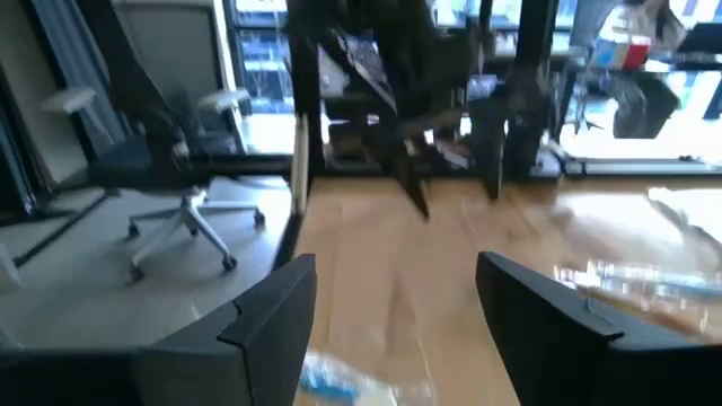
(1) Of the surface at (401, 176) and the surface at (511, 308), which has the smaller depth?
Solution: surface at (511, 308)
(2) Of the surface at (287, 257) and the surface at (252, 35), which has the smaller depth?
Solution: surface at (287, 257)
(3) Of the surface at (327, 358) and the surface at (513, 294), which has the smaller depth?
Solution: surface at (513, 294)
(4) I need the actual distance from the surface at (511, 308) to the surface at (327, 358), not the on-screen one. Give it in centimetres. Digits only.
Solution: 26.2
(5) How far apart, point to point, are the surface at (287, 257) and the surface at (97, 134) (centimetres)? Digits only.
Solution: 223.7
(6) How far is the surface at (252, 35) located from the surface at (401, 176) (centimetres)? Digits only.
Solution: 349.3
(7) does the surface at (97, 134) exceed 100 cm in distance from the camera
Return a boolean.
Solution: True
